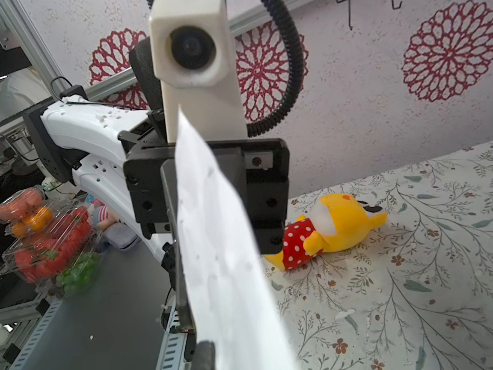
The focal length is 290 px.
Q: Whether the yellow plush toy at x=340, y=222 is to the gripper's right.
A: yes
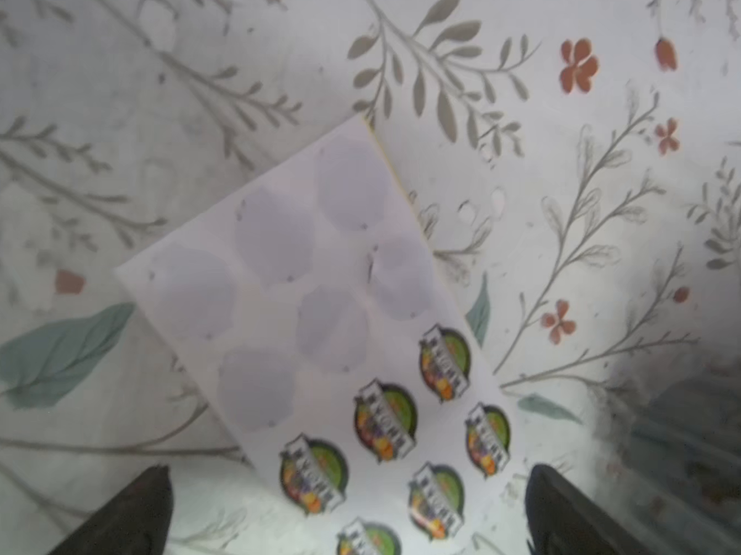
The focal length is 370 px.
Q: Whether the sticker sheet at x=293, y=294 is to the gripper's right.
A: no
